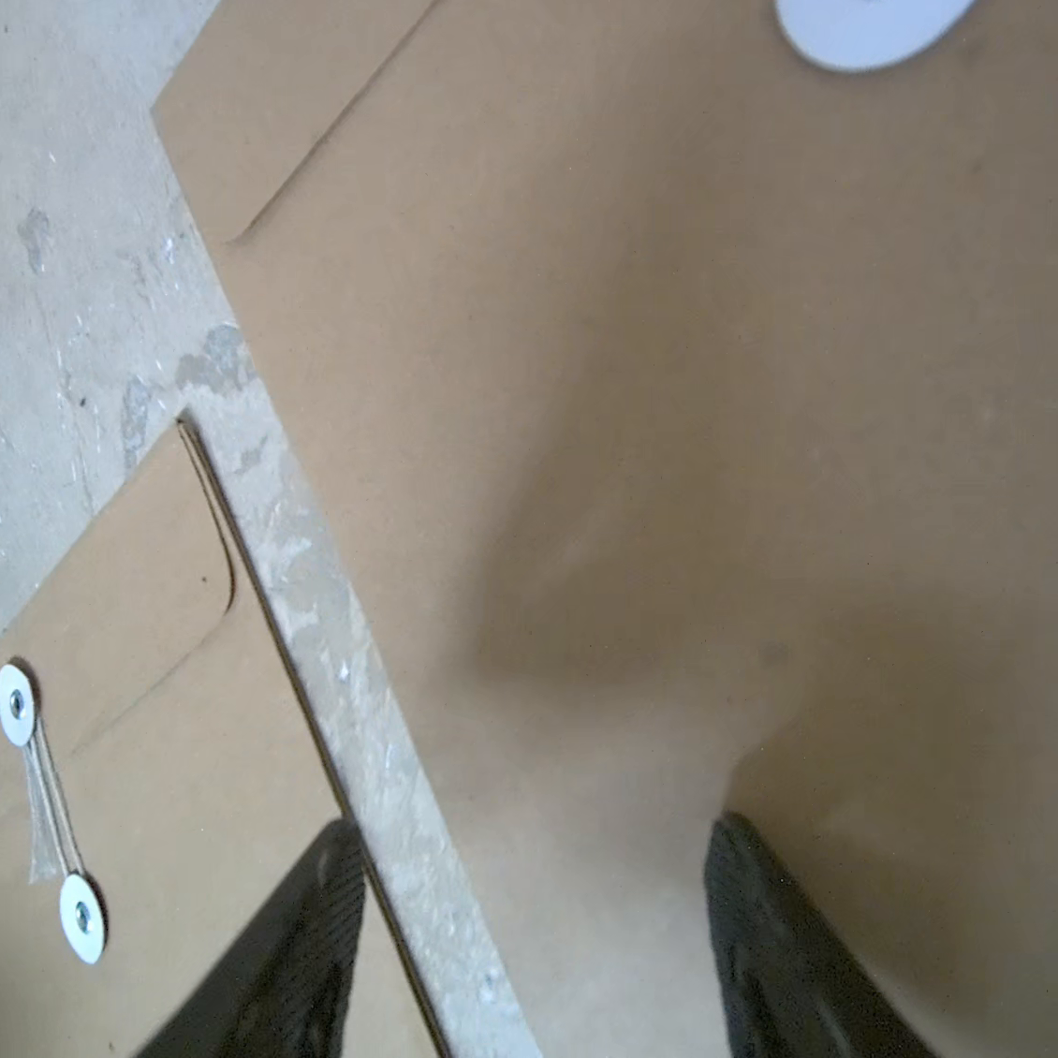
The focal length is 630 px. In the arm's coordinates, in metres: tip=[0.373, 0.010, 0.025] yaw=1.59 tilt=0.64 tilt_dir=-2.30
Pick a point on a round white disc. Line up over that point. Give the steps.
Round white disc: pixel (14, 685)
Going straight down, the gripper lands at: (577, 807)
Error right in the image ~ -0.199 m
Error up in the image ~ -0.013 m, after correcting for the viewing angle (in raw pixels, the point is above the landing spot)
Image right, in the arm's axes = (cos(yaw), sin(yaw)) = (cos(1.59), sin(1.59)) = (-0.019, 1.000)
Image up, in the arm's axes = (-sin(yaw), cos(yaw)) = (-1.000, -0.019)
Move = error right * image right + error up * image up = -0.199 * (-0.019, 1.000) + (-0.013) * (-1.000, -0.019) = (0.017, -0.199) m
New position = tip + move = (0.373, 0.010) + (0.017, -0.199) = (0.390, -0.189) m
Length of the move = sqrt(0.017**2 + (-0.199)**2) = 0.200 m
Lined up to begin with (within 0.02 m)? 0.200 >= 0.02, so no
